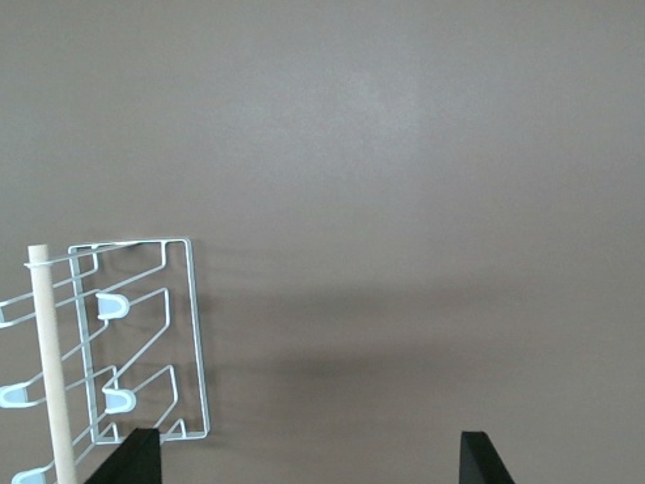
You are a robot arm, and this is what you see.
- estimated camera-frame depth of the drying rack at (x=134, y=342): 57.6 centimeters
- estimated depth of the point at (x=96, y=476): 12.3 centimeters
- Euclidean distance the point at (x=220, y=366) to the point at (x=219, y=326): 4.7 centimeters
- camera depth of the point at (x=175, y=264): 56.5 centimeters
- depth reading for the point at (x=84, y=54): 54.8 centimeters
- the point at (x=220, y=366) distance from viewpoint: 57.3 centimeters
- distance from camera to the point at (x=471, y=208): 53.9 centimeters
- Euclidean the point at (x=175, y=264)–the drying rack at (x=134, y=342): 10.2 centimeters
